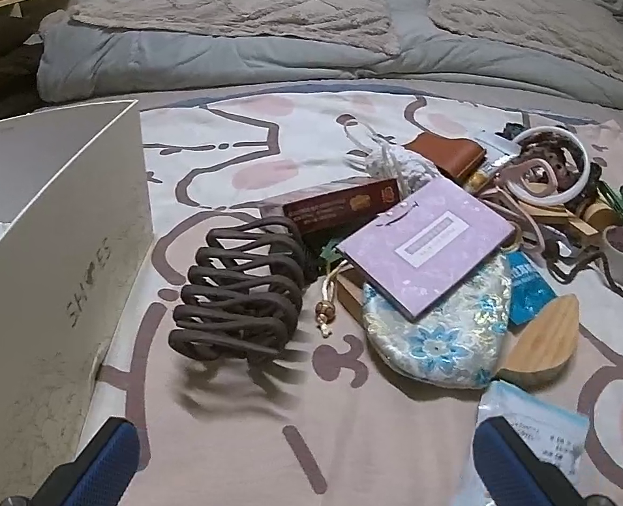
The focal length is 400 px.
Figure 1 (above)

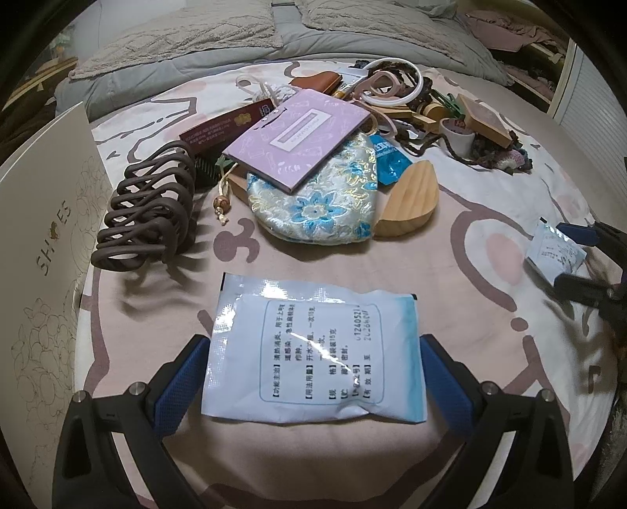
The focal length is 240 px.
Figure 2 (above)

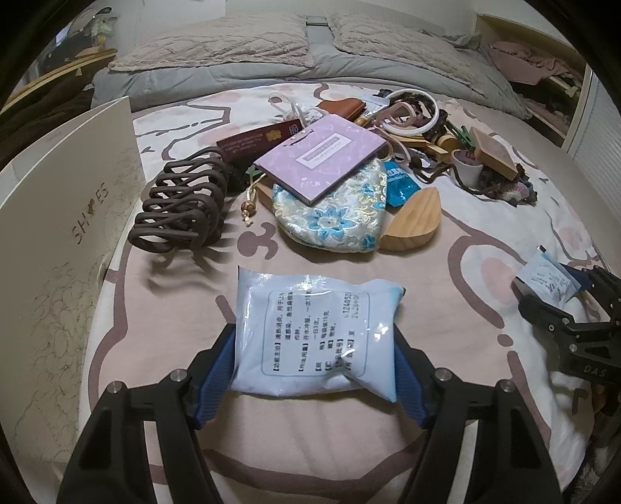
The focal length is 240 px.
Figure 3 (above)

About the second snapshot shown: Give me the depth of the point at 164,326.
4.3 in
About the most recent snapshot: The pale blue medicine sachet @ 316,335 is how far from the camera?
4.0 in
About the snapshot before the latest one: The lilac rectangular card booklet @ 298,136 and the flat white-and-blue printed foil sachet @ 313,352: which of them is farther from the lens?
The lilac rectangular card booklet
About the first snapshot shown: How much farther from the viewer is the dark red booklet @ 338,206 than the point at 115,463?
7.1 in
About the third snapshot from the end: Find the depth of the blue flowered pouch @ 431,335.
7.7 in
